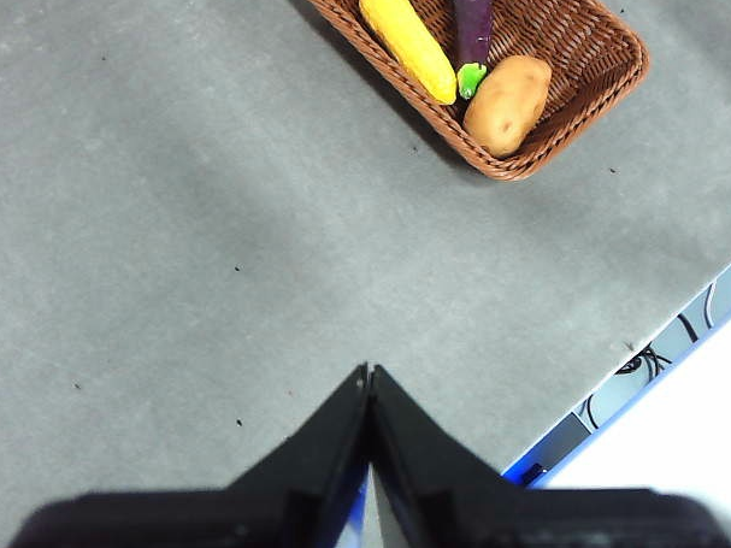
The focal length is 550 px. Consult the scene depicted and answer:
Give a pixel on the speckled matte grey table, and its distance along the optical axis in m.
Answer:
(157, 224), 0.462 m

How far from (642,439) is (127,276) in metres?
0.439

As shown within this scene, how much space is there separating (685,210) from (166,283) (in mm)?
459

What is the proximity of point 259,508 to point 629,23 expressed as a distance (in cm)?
63.8

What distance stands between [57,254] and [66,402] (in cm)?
12.1

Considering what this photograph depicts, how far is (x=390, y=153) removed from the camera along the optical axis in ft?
1.623

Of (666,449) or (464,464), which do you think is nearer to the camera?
(464,464)

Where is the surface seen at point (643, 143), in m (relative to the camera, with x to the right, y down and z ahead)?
(0.261, -0.122, 0.515)

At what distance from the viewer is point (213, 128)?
493mm

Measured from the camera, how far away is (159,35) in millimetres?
519

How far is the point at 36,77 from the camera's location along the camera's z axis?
49.8 centimetres

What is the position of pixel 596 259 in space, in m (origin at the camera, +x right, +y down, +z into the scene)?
(0.201, -0.013, 0.476)

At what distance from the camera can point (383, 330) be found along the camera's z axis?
1.458ft

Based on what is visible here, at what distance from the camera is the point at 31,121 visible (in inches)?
19.07

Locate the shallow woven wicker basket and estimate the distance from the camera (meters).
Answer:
(577, 37), 0.500 meters

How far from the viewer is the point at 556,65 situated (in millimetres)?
525

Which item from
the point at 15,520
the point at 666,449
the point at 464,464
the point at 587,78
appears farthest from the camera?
the point at 587,78

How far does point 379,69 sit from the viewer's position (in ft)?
1.491

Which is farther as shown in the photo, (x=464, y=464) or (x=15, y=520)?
(x=15, y=520)
